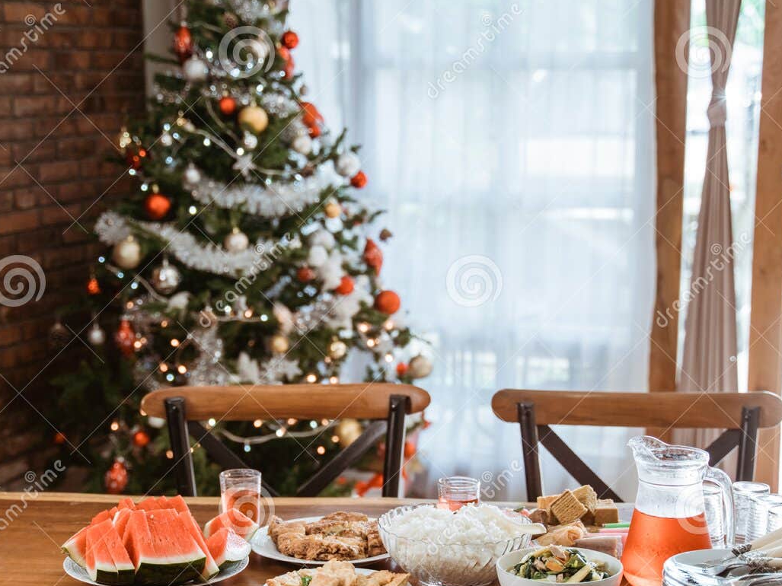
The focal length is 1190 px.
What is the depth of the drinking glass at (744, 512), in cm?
166.9
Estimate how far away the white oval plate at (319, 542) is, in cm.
167.1
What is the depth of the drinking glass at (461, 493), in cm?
168.9
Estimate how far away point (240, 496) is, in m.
1.717
